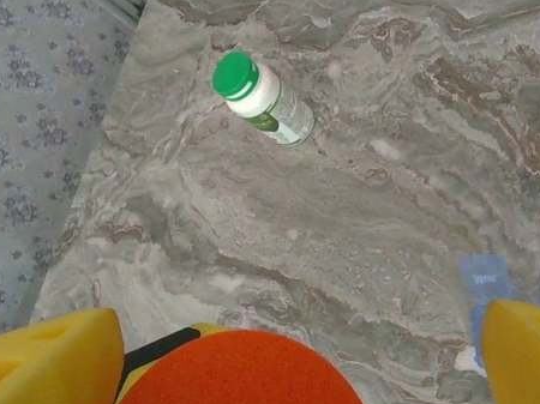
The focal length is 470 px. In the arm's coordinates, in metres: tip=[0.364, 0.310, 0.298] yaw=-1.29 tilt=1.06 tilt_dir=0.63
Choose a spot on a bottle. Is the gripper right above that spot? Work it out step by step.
Bottle: at (253, 90)
Going straight down, the gripper lands at: (304, 328)
Offset right in the image ≈ -0.147 m
Offset up in the image ≈ 0.224 m
Image right, in the arm's axes = (cos(yaw), sin(yaw)) = (cos(-1.29), sin(-1.29)) = (0.277, -0.961)
Image up, in the arm's axes = (-sin(yaw), cos(yaw)) = (0.961, 0.277)
Move = offset right * image right + offset up * image up = -0.147 * (0.277, -0.961) + 0.224 * (0.961, 0.277) = (0.175, 0.203) m
New position = tip + move = (0.364, 0.310) + (0.175, 0.203) = (0.539, 0.513) m
Length of the move = sqrt(0.175^2 + 0.203^2) = 0.268 m
Lined up (within 0.02 m)? 0.268 >= 0.02, so no
